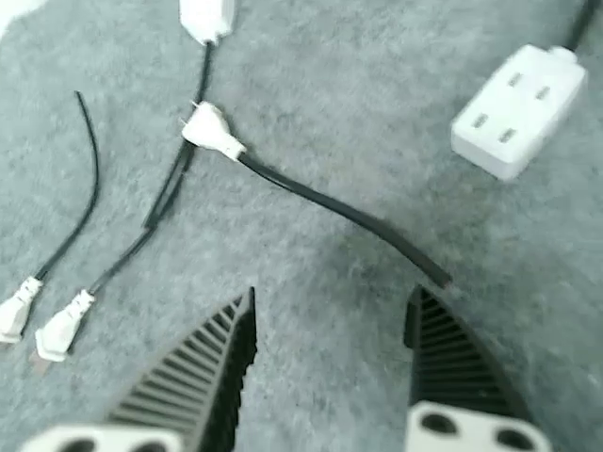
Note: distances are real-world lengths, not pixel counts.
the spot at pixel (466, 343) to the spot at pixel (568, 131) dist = 107mm
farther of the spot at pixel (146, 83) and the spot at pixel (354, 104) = the spot at pixel (146, 83)
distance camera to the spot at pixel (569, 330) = 143mm
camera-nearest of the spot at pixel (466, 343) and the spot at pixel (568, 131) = the spot at pixel (466, 343)
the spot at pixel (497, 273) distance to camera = 154mm
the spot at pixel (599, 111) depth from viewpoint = 157mm
